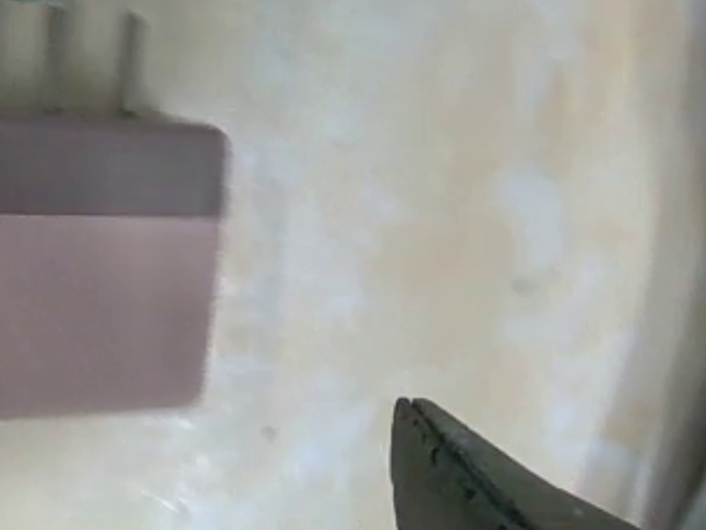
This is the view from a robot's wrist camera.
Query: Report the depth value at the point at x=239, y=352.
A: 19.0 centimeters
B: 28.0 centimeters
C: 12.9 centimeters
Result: A: 19.0 centimeters
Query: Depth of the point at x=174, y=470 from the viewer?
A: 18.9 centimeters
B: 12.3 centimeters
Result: A: 18.9 centimeters
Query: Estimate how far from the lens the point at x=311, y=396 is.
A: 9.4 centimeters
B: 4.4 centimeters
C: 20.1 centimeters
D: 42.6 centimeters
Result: C: 20.1 centimeters
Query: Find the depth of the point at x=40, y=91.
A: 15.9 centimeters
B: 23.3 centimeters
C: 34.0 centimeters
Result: A: 15.9 centimeters
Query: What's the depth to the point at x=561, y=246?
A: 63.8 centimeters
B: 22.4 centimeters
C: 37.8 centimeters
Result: B: 22.4 centimeters
